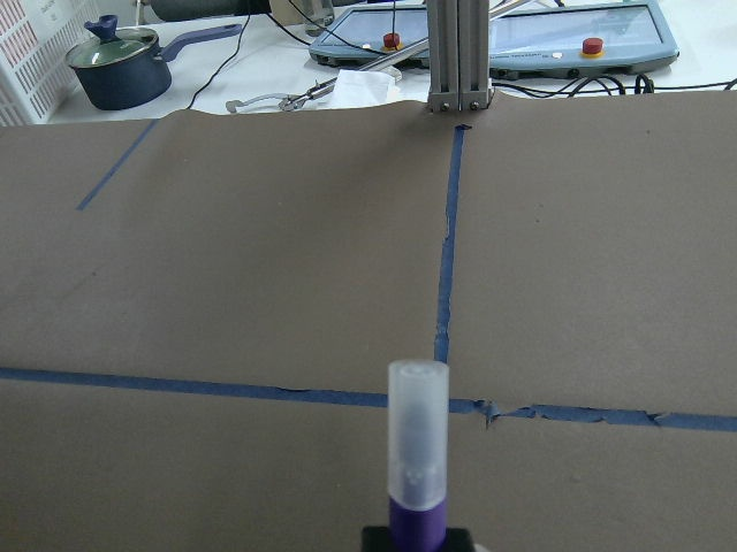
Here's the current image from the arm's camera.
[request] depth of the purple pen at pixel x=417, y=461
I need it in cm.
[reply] 13.4 cm
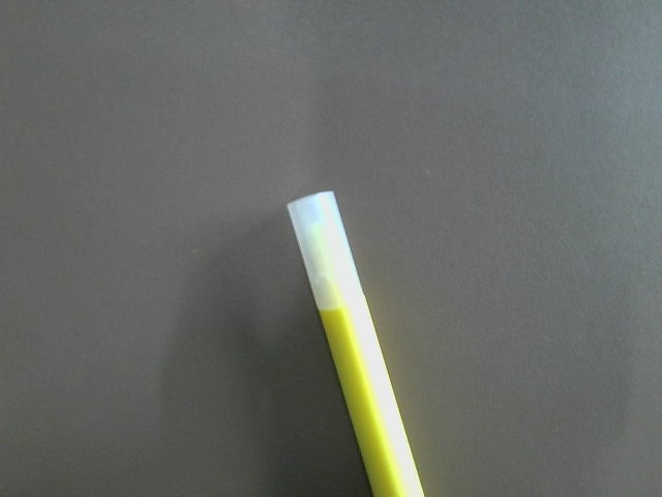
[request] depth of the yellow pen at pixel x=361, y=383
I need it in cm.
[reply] 14.7 cm
